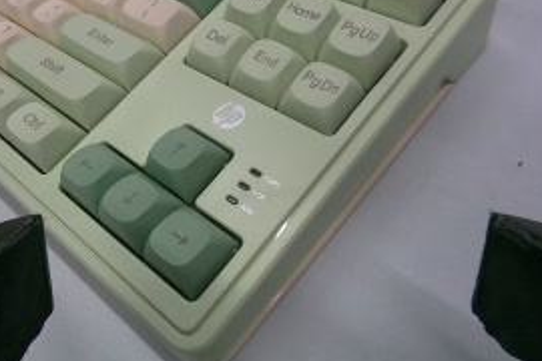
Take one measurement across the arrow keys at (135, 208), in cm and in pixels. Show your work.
True size ~ 1.6 cm
Endpoints: (115, 231), (157, 185)
Apparent size = sqrt((157 - 115)**2 + (231 - 185)**2) = 62 px
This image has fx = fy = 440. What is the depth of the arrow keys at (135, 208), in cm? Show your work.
Depth = focal length * true size / apparent size = 440 * 1.6 / 62 = 11.4 cm
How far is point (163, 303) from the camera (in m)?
0.106
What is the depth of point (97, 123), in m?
0.140
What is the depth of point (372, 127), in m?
0.119
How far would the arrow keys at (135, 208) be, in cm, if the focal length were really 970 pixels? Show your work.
Depth = focal length * true size / apparent size = 970 * 1.6 / 62 = 25.0 cm
